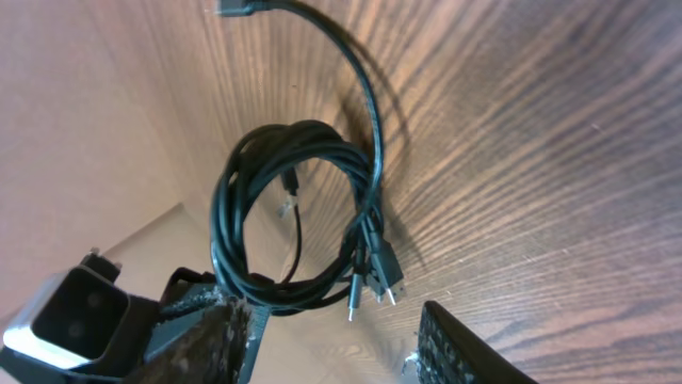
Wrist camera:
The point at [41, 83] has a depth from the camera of 44.6 cm.
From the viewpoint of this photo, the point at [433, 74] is 13.5 cm away.
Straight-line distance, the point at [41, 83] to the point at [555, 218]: 58.5 cm.
